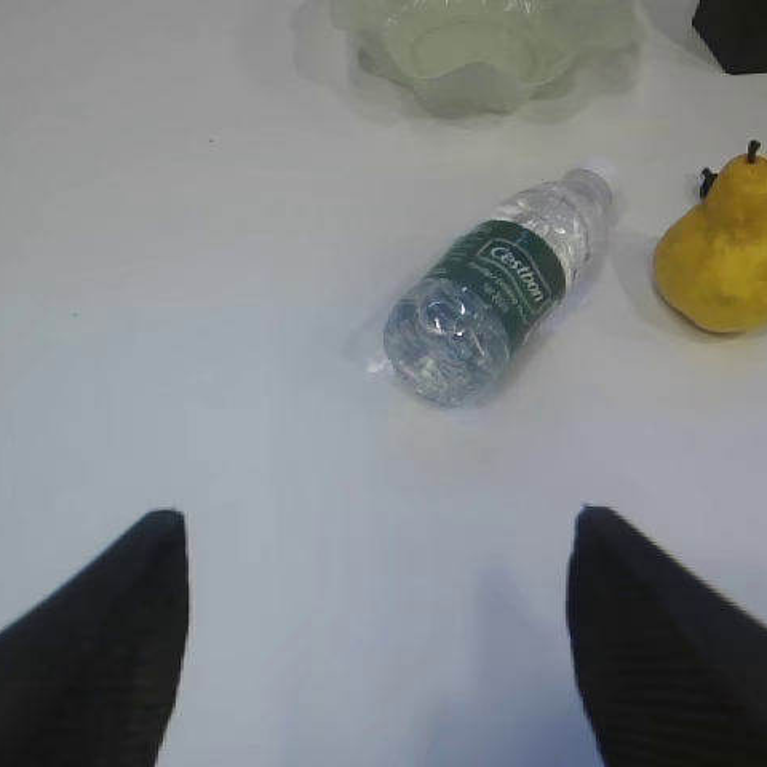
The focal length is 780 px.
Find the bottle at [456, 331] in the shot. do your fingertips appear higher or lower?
The fingertips are lower in the shot.

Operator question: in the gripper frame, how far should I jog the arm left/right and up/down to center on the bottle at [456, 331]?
It's 4cm right and 5cm down.

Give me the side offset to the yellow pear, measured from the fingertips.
For the yellow pear: 18cm right.

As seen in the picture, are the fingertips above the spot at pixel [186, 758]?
Yes.

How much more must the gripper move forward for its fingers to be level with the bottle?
About 24cm along the axis.

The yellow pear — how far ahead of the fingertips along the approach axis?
Roughly 28cm.

